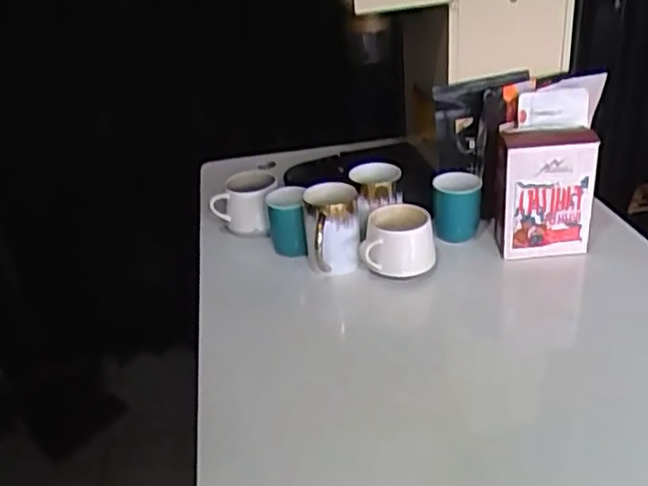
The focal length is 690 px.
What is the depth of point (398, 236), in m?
0.859
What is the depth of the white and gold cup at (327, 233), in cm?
91.8
